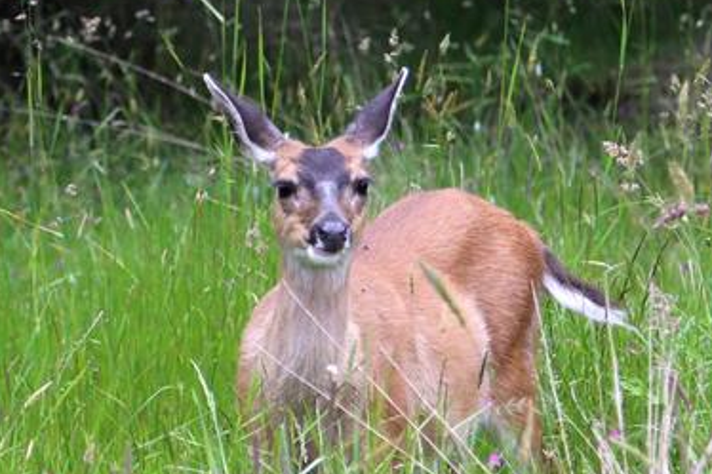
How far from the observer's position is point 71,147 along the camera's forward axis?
14.2 metres

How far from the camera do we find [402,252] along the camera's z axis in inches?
414

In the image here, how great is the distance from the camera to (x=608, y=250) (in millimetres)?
11876

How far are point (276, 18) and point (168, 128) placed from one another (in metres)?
1.91

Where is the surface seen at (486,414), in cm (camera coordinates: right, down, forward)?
(30, 40, 1012)

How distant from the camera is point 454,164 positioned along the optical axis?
13676 millimetres

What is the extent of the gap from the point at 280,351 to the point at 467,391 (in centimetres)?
89

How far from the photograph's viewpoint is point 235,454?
852 centimetres

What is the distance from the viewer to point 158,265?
11.0 meters

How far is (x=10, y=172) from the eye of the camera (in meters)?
16.5

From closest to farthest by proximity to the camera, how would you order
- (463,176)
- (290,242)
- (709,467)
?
(709,467) → (290,242) → (463,176)

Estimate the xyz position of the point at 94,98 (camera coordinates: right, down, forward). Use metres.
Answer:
(-1.19, -0.63, 20.28)

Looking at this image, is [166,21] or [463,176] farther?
[166,21]

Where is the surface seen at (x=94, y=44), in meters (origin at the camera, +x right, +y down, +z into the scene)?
(-1.22, -0.89, 20.67)

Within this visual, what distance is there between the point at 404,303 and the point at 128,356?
67 cm

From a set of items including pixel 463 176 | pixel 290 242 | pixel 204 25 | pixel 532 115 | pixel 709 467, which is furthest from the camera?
pixel 204 25

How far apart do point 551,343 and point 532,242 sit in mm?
694

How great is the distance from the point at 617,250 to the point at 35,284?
1.93 meters

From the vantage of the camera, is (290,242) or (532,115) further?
(532,115)

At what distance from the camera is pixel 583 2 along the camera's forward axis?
20152 millimetres

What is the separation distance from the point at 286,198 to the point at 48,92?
35.1ft

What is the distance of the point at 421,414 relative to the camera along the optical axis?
9487mm

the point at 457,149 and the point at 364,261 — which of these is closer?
the point at 364,261
